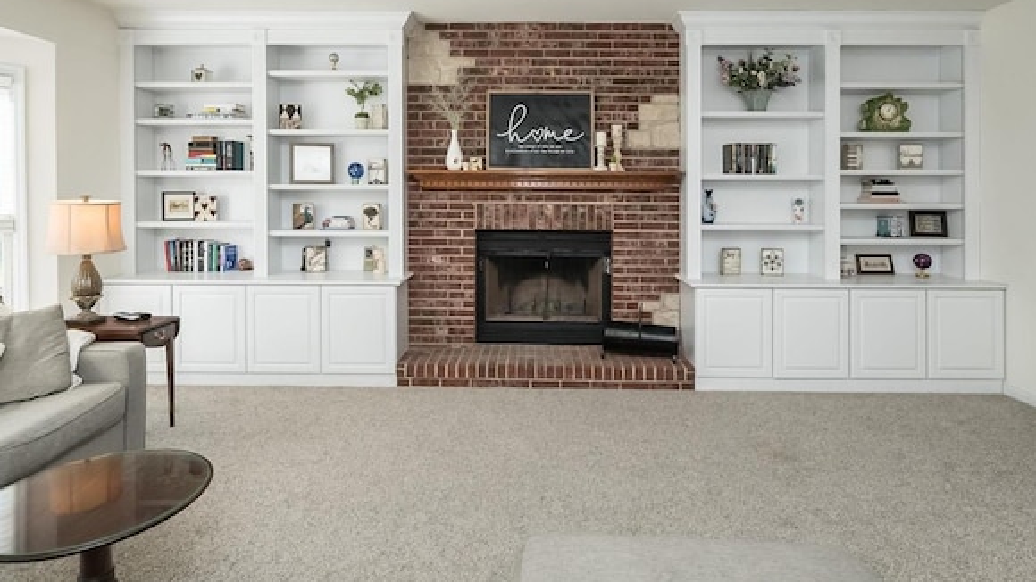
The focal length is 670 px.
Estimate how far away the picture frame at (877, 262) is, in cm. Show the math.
Edge pixels: (855, 263), (893, 263)
Actual size ≈ 28.5 cm
Size in pixels = 893 - 855 = 38 px
Depth = focal length · actual size / size in pixels = 670 · 28.5 / 38 = 502.5 cm
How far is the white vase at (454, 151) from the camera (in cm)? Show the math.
Edge pixels: (454, 128), (454, 170)
Actual size ≈ 31.4 cm
Size in pixels = 170 - 128 = 42 px
Depth = focal length · actual size / size in pixels = 670 · 31.4 / 42 = 500.9 cm
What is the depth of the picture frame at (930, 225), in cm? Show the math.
Edge pixels: (909, 224), (947, 224)
Actual size ≈ 28.1 cm
Size in pixels = 947 - 909 = 38 px
Depth = focal length · actual size / size in pixels = 670 · 28.1 / 38 = 495.4 cm
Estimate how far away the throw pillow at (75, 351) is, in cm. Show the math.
Edge pixels: (71, 329), (76, 387)
Actual size ≈ 27.7 cm
Size in pixels = √((76 - 71)² + (387 - 329)²) = 58 px
Depth = focal length · actual size / size in pixels = 670 · 27.7 / 58 = 320.0 cm
